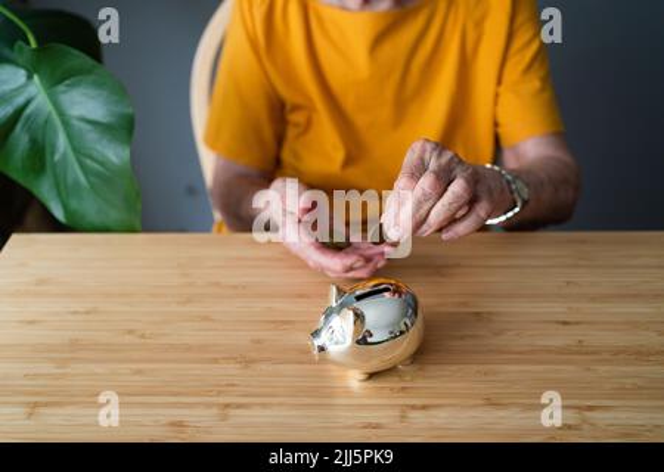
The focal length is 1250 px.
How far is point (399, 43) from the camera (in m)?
1.506
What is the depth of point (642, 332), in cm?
112.7
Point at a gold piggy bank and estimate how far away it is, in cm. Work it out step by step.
Position in the image: (369, 326)
Edges: (312, 345), (419, 310)
Size in the image = sqrt((419 - 312)^2 + (345 - 310)^2) = 113 px
Physical size ≈ 9.5 cm
Depth = focal length * physical size / size in the image = 1250 * 9.5 / 113 = 105.1 cm
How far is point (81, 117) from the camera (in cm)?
146.9
